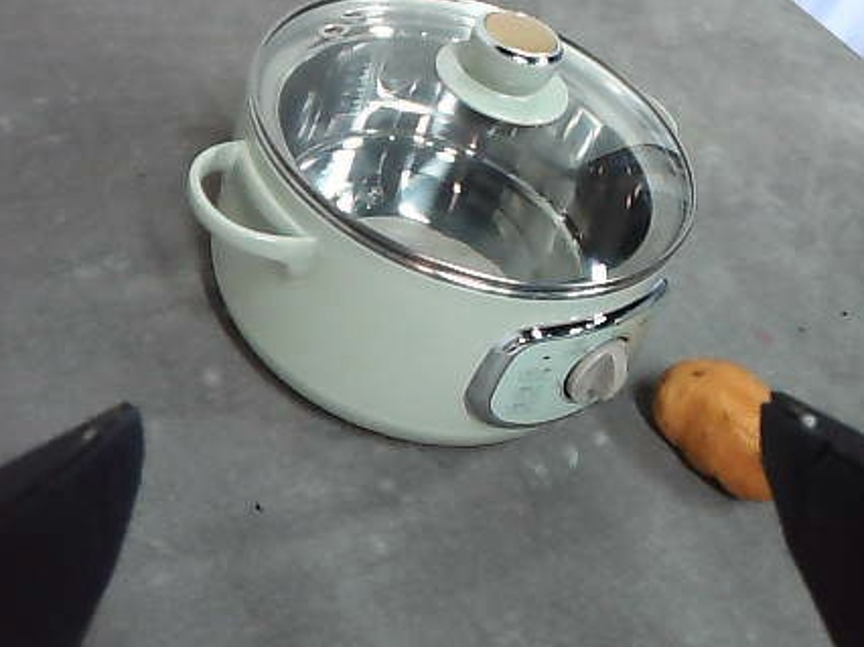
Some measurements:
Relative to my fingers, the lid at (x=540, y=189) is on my right.
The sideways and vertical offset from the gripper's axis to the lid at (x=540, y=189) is 54 mm to the right and 96 mm down.
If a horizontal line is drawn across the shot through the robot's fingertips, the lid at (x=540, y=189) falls above it.
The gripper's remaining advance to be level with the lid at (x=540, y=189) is 428 mm.
